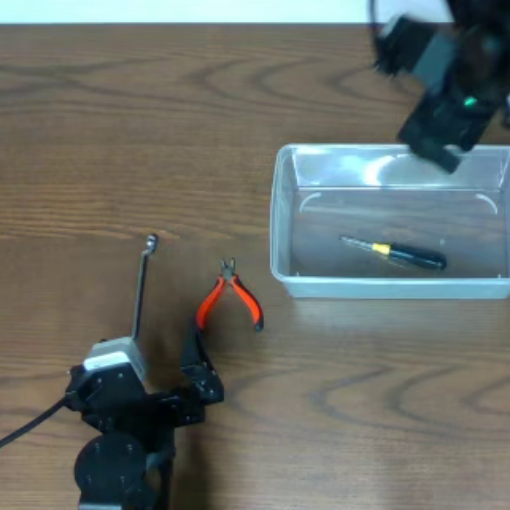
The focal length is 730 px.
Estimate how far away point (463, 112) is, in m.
0.675
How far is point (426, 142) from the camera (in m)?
0.700
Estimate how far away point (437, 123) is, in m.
0.682
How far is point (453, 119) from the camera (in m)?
0.685
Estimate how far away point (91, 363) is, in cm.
73.3
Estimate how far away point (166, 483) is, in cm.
66.6
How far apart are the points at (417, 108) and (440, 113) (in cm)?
2.3
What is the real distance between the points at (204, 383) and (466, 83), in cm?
37.5
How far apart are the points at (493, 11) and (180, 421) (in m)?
0.480
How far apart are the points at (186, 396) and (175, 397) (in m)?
0.014
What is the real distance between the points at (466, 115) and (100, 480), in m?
0.450
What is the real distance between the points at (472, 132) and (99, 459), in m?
0.440
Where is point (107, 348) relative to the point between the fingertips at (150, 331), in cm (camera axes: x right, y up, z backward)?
-4.5, -1.8, 0.2
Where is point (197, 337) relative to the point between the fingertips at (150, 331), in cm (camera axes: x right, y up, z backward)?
5.3, -0.6, 1.2
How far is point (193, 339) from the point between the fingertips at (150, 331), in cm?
6.7
